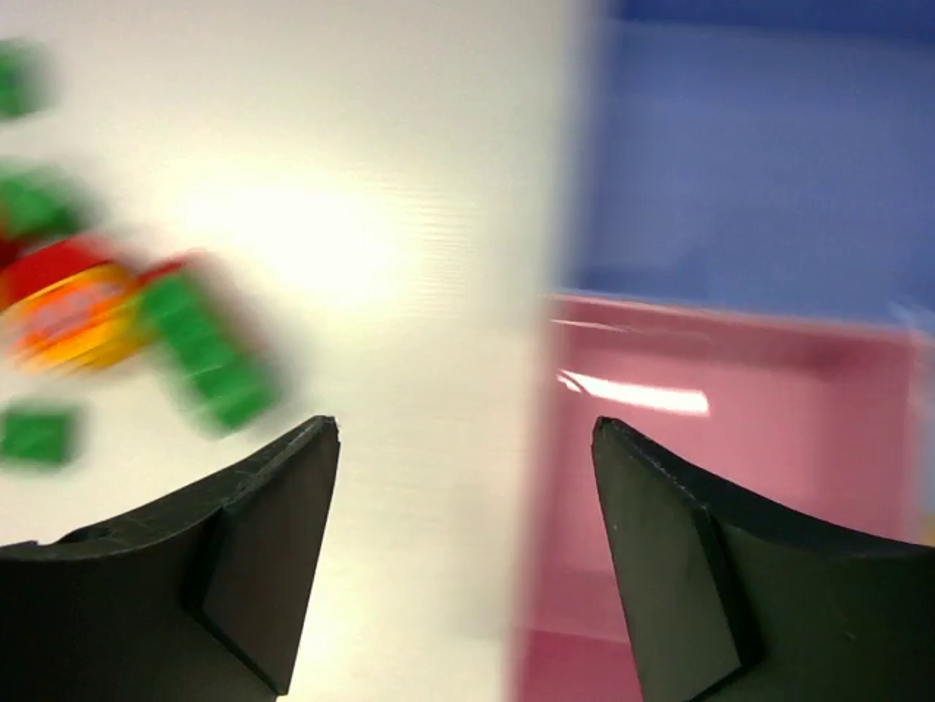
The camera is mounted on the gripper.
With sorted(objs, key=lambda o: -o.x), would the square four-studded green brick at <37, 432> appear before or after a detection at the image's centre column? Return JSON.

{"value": "after"}

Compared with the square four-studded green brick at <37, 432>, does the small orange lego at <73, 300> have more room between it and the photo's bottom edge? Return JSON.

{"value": "yes"}

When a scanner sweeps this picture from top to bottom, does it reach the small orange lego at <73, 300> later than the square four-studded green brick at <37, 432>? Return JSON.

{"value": "no"}

